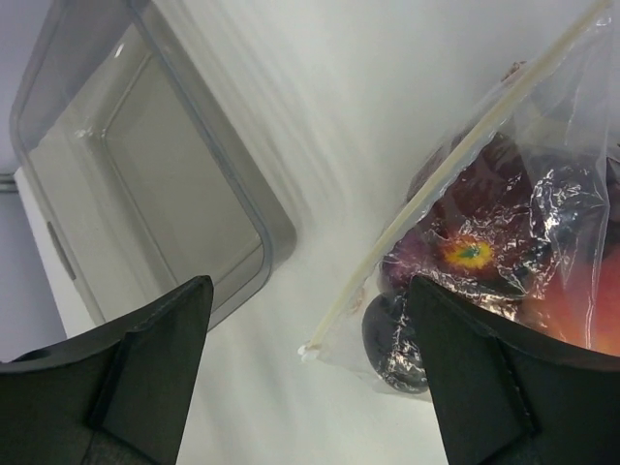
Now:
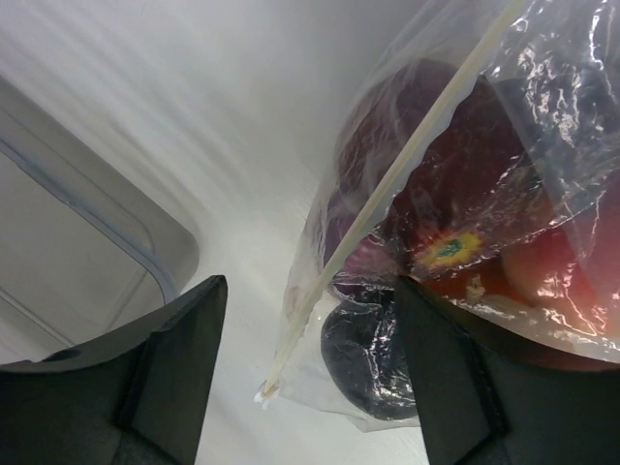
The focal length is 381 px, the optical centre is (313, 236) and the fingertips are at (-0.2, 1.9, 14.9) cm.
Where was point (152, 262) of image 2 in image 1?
[268, 236]
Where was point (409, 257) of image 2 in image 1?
[440, 250]
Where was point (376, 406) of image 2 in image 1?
[391, 373]
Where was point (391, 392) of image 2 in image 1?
[404, 359]
